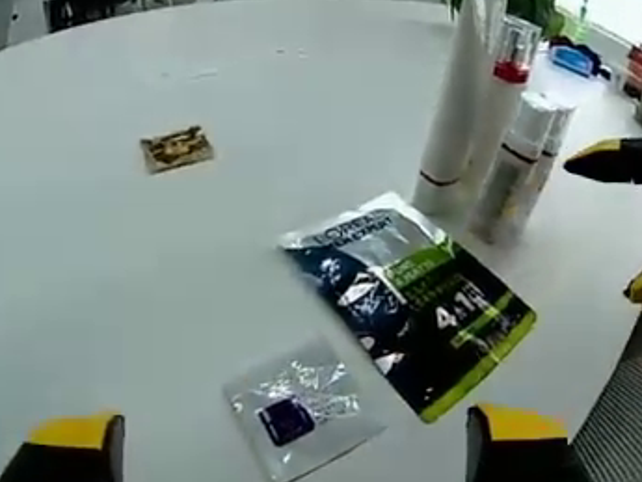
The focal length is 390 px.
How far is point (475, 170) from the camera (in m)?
0.30
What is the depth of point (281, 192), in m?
0.32
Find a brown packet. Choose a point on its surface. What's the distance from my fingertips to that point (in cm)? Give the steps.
Where the fingertips would meet: pixel (270, 385), depth: about 12.4 cm
Brown packet: pixel (179, 149), depth: about 36.8 cm
Ahead = object depth - fingertip depth = 36.8 - 12.4 = 24.4 cm
Right of the fingertips: about -9.3 cm
Down from the fingertips: about -13.3 cm
Straight-line distance = sqrt(ahead^2 + right^2 + down^2) = sqrt(24.4^2 + (-9.3)^2 + (-13.3)^2) = 29.3 cm
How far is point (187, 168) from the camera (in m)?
0.35
